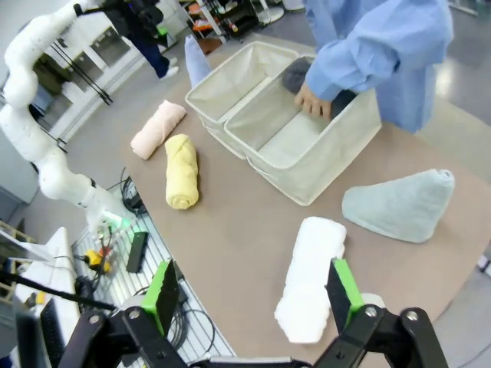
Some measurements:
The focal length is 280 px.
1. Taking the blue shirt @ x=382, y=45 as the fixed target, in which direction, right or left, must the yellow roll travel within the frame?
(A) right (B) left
A
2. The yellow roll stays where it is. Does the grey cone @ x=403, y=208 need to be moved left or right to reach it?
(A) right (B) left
B
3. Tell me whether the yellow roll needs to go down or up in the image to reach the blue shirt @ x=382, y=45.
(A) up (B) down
A
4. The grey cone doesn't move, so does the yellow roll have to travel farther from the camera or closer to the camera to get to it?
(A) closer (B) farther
A
